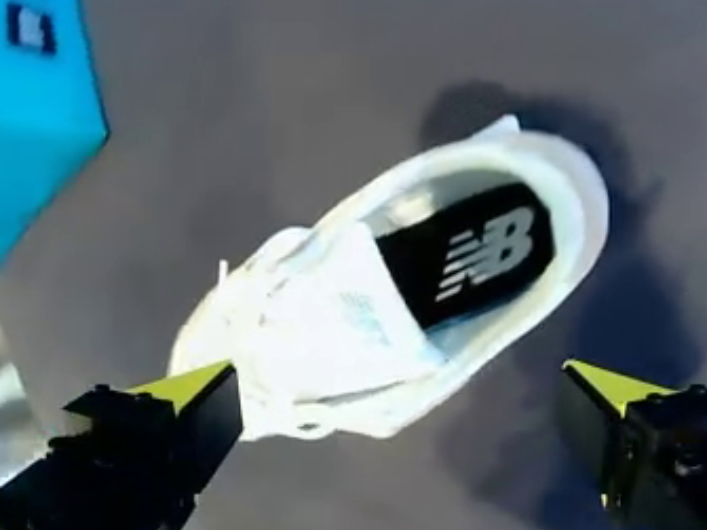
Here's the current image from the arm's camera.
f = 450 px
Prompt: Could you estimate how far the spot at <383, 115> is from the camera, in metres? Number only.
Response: 0.259

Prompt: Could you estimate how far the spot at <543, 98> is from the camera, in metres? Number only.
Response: 0.229

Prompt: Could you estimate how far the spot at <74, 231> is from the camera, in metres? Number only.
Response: 0.359

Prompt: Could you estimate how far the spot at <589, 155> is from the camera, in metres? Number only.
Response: 0.226

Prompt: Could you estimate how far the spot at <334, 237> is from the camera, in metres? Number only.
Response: 0.174

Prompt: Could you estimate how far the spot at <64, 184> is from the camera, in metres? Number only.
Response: 0.357

